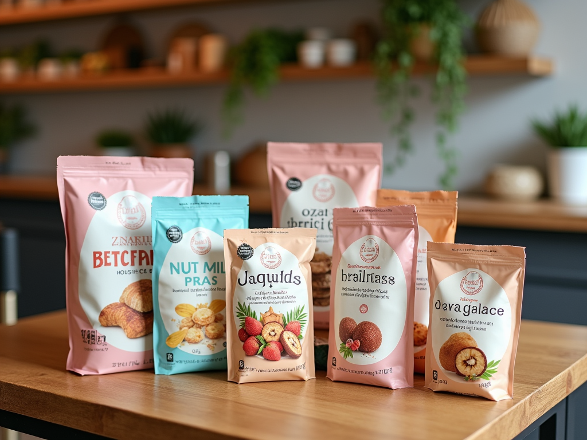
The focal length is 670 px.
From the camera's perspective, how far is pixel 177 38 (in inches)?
136

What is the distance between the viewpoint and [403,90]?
114 inches

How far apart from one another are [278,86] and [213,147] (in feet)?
1.61

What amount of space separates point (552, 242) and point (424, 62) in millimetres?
891

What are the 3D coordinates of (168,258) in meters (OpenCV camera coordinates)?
(-0.16, 0.05, 0.86)

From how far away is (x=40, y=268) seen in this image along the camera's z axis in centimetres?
332

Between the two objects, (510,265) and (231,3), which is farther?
(231,3)

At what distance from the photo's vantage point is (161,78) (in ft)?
10.7

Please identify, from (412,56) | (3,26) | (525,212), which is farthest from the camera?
(3,26)

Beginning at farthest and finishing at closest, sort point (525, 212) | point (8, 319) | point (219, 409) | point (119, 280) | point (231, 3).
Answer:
point (231, 3) → point (525, 212) → point (8, 319) → point (119, 280) → point (219, 409)

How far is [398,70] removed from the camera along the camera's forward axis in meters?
2.62

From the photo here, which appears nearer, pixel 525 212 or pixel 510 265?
pixel 510 265

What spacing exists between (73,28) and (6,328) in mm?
3208

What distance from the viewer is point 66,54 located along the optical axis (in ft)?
12.4

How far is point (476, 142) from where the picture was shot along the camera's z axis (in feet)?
9.16

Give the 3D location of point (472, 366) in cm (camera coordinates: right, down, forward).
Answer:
(21, 17, 77)

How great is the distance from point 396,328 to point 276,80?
2216mm

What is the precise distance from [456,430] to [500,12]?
2.17 metres

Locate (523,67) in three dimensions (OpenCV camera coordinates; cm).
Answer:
(82, -54, 240)

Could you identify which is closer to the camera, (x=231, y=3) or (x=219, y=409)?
(x=219, y=409)

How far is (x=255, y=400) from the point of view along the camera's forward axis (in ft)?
2.48

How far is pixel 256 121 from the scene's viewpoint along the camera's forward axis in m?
3.34

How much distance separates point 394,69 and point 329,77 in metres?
0.31
